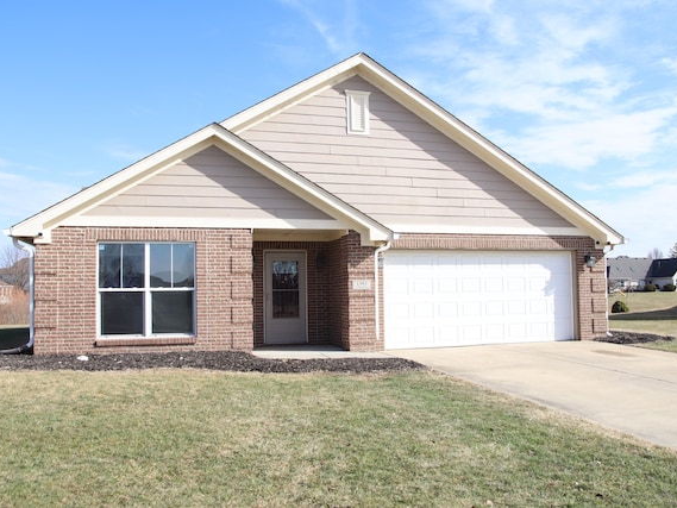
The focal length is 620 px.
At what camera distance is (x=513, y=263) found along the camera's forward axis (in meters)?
15.1

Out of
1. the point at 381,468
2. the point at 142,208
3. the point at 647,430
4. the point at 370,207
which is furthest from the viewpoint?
the point at 370,207

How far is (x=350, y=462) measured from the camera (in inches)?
221

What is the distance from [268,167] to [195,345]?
379cm

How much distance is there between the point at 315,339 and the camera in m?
15.2

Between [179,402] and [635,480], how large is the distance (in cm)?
511

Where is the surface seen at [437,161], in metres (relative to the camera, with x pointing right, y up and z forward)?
(2.36, 2.22, 14.92)

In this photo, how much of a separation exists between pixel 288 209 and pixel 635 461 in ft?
28.1

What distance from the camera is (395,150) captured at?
48.4 feet

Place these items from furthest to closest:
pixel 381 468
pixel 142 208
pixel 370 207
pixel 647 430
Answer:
pixel 370 207
pixel 142 208
pixel 647 430
pixel 381 468

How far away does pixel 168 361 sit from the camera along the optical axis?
36.2 ft

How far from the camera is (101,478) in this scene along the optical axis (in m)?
5.15

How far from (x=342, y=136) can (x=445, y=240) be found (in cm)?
341

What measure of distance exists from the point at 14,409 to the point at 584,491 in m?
6.18

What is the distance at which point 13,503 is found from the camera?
15.2 ft

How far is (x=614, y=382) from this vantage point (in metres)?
9.58

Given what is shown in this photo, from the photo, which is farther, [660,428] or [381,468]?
[660,428]

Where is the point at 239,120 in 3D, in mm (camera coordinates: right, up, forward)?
(-2182, 2945, 13806)

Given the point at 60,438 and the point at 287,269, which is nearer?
the point at 60,438

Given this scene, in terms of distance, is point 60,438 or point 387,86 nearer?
point 60,438

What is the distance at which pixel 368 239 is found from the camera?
13.3 m

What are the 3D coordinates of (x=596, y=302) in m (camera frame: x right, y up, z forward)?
(6.39, -1.21, 15.46)

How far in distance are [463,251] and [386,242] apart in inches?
92.4
